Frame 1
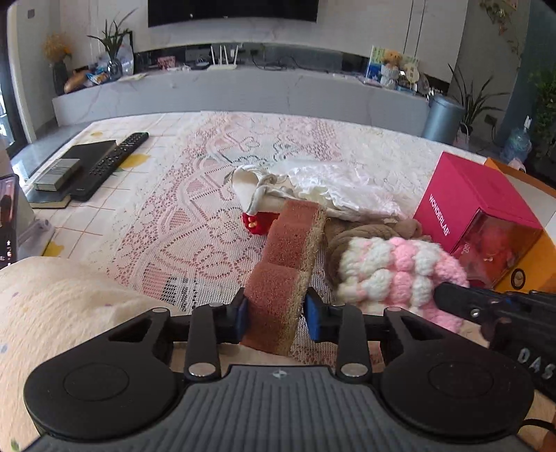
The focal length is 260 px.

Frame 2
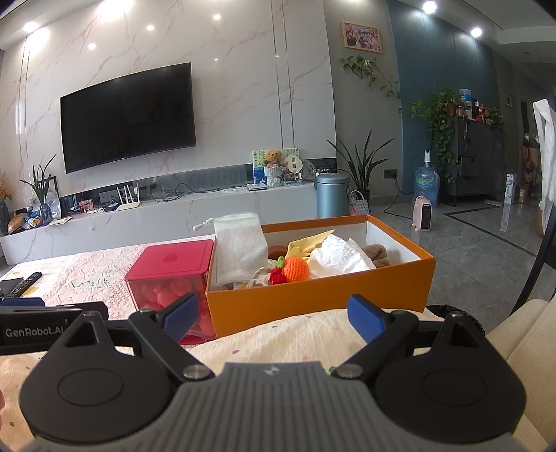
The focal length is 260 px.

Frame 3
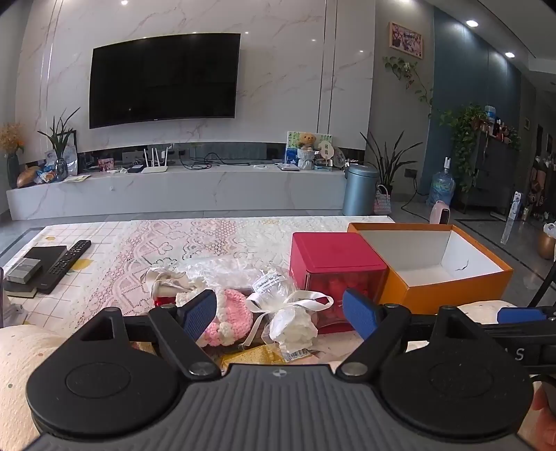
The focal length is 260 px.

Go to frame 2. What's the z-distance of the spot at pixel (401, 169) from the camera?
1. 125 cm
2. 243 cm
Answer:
2. 243 cm
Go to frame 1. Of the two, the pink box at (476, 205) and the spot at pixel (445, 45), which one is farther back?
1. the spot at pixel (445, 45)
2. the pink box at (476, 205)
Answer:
1. the spot at pixel (445, 45)
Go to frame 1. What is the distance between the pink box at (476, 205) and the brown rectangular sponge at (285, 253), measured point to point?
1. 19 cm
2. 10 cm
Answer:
1. 19 cm
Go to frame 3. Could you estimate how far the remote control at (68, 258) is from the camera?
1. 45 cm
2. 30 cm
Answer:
1. 45 cm
